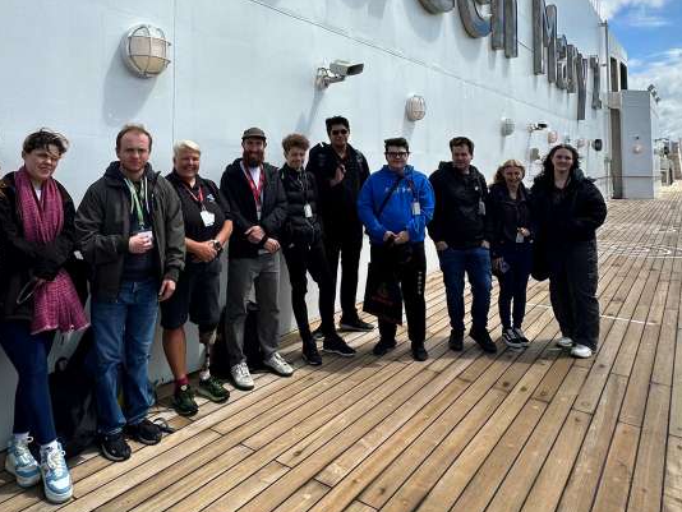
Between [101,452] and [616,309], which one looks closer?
[101,452]

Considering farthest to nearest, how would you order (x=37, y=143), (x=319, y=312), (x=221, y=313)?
(x=319, y=312), (x=221, y=313), (x=37, y=143)

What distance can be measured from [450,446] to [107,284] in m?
1.95

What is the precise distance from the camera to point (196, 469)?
240 centimetres

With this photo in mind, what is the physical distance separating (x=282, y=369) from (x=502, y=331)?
1.99 meters

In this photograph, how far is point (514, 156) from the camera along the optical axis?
31.9 ft

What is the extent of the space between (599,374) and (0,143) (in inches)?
161

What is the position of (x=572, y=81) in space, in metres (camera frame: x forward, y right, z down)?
(14.18, 6.34, -4.85)

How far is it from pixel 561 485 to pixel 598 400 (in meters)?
1.11

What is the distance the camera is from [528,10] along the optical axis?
10.7 m

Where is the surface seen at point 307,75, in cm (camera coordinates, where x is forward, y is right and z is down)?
(446, -32, -166)

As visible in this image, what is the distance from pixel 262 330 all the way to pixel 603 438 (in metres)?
2.12

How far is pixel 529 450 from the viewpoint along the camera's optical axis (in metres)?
2.71

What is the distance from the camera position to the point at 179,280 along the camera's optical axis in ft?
9.38

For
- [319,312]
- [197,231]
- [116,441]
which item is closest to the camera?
[116,441]

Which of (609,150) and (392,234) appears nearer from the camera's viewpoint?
(392,234)

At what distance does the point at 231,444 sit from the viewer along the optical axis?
2633 mm

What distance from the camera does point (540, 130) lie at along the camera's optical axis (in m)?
11.3

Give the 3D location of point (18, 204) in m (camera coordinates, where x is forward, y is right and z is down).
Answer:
(2.06, -1.44, -0.23)

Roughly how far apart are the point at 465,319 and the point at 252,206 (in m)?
2.68

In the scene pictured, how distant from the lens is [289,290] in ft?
14.7

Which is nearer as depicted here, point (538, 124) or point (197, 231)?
point (197, 231)

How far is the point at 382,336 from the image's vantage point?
13.2 feet
